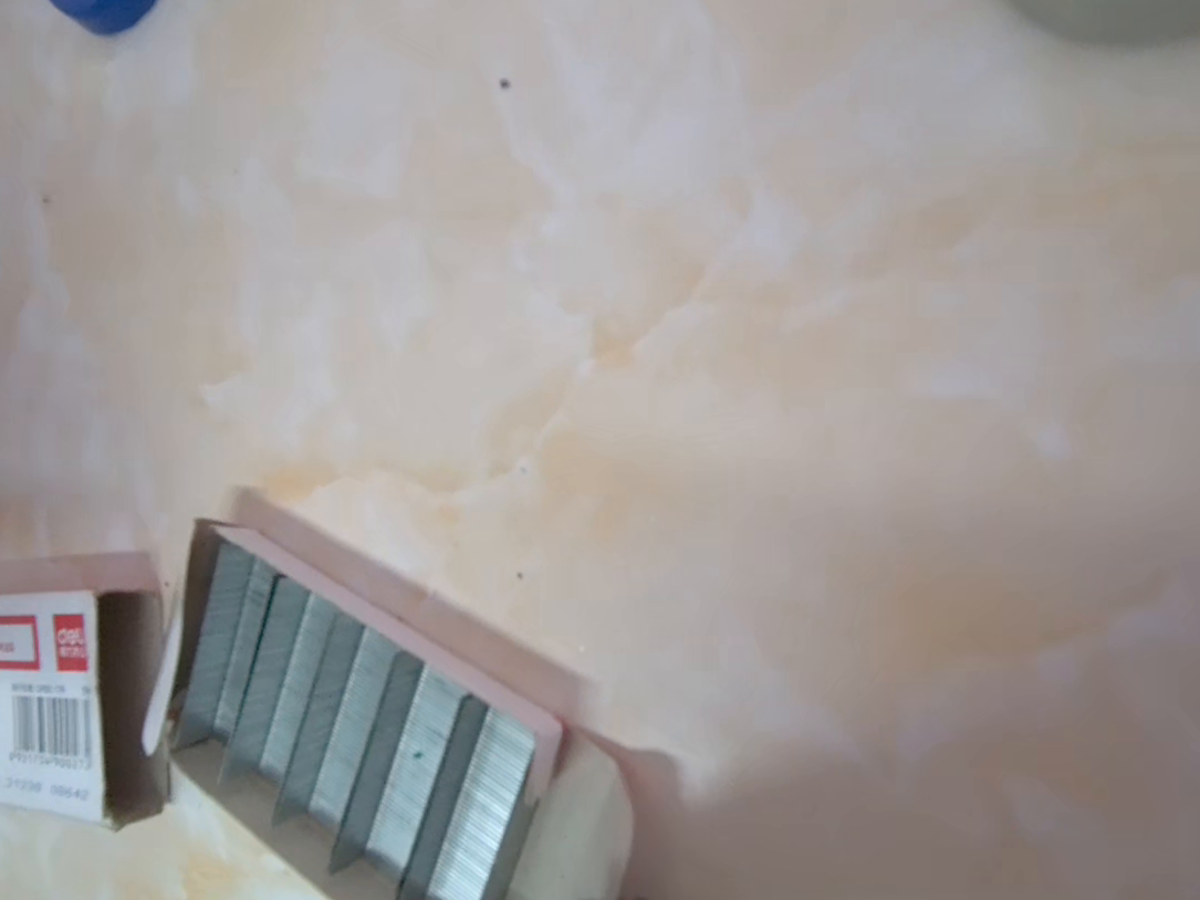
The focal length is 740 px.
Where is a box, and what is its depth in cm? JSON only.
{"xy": [33, 656], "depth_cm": 14.1}
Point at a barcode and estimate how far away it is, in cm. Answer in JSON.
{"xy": [49, 721], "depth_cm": 14.0}
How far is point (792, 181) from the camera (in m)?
0.092
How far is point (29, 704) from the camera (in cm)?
14.2
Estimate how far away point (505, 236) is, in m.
0.109
